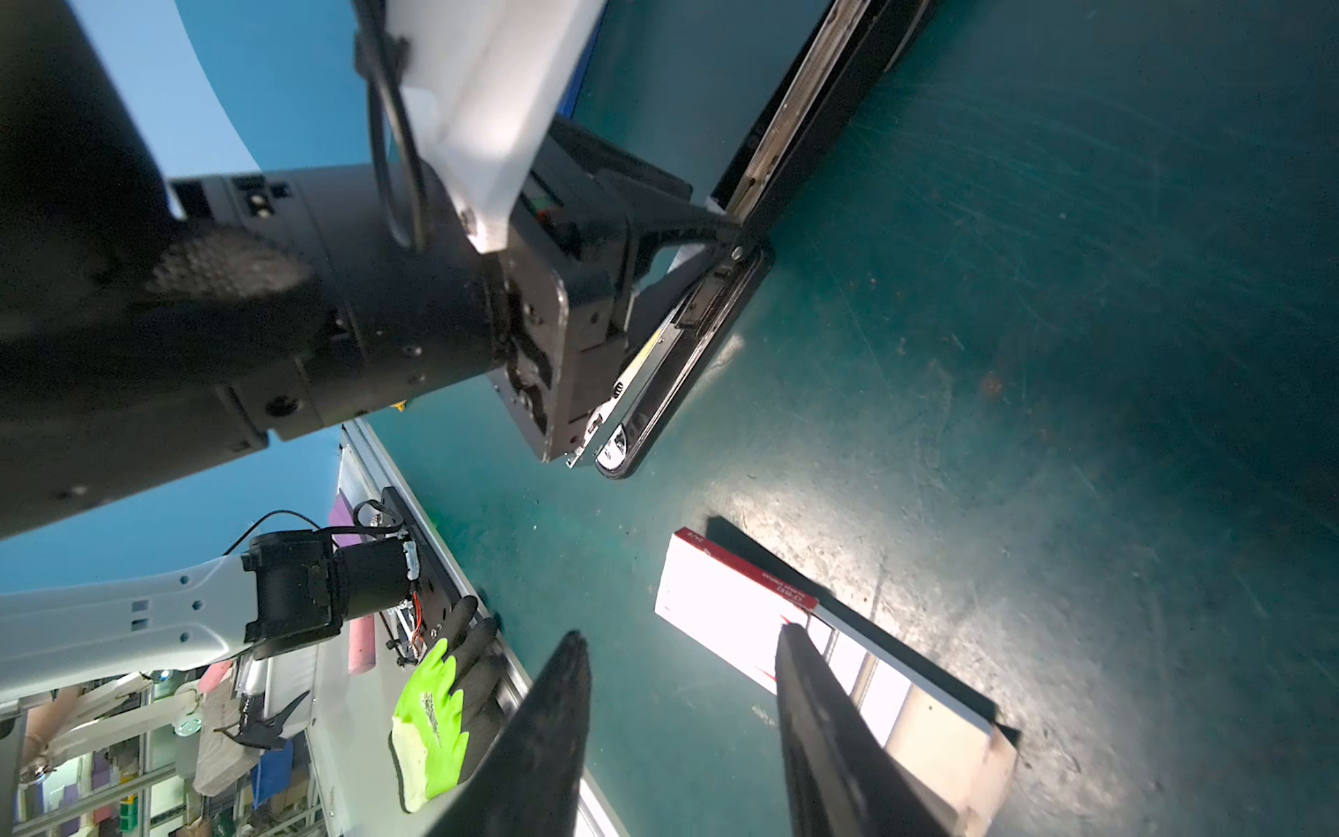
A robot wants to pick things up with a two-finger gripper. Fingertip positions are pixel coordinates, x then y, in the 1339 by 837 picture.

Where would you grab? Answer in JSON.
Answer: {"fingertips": [[741, 702], [782, 528]]}

